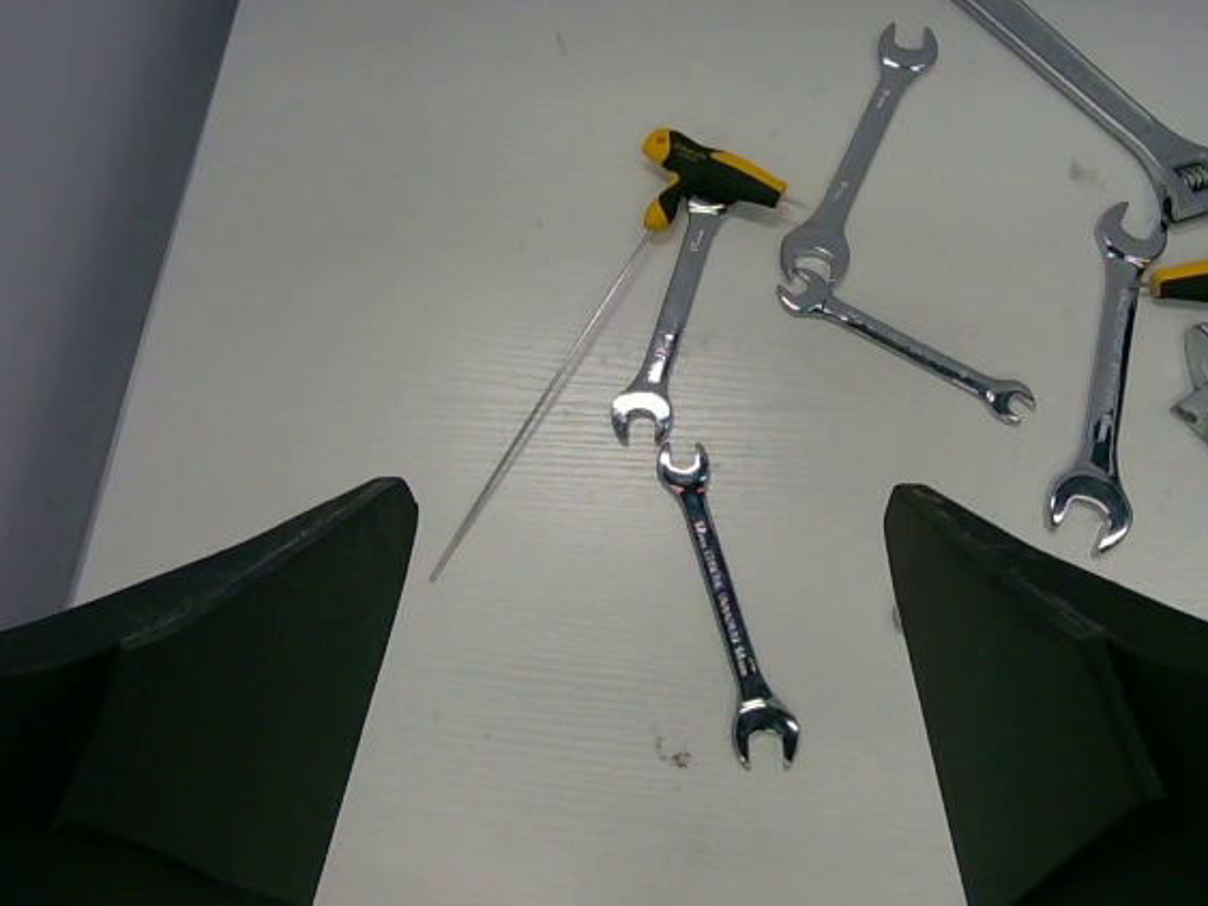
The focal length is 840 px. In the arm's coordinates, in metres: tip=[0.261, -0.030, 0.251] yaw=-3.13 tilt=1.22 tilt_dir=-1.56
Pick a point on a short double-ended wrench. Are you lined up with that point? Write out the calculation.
Short double-ended wrench: at (728, 608)
Where the gripper would land if it went straight down: (666, 621)
Gap right in the image ~ 0.027 m
Gap up in the image ~ 0.006 m
Image right, in the arm's axes = (cos(yaw), sin(yaw)) = (cos(-3.13), sin(-3.13)) = (-1.000, -0.012)
Image up, in the arm's axes = (-sin(yaw), cos(yaw)) = (0.012, -1.000)
Move = gap right * image right + gap up * image up = 0.027 * (-1.000, -0.012) + 0.006 * (0.012, -1.000) = (-0.027, -0.006) m
New position = tip + move = (0.261, -0.030) + (-0.027, -0.006) = (0.234, -0.036) m
Length of the move = sqrt((-0.027)**2 + (-0.006)**2) = 0.028 m
Lined up (within 0.02 m)? 0.028 >= 0.02, so no
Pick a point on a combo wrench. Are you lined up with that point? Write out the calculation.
Combo wrench: at (668, 327)
Where the gripper would land if it went straight down: (666, 621)
Gap right in the image ~ 0.000 m
Gap up in the image ~ 0.140 m
Image right, in the arm's axes = (cos(yaw), sin(yaw)) = (cos(-3.13), sin(-3.13)) = (-1.000, -0.012)
Image up, in the arm's axes = (-sin(yaw), cos(yaw)) = (0.012, -1.000)
Move = gap right * image right + gap up * image up = 0.000 * (-1.000, -0.012) + 0.140 * (0.012, -1.000) = (0.002, -0.140) m
New position = tip + move = (0.261, -0.030) + (0.002, -0.140) = (0.263, -0.170) m
Length of the move = sqrt(0.002**2 + (-0.140)**2) = 0.140 m
Lined up (within 0.02 m)? 0.140 >= 0.02, so no
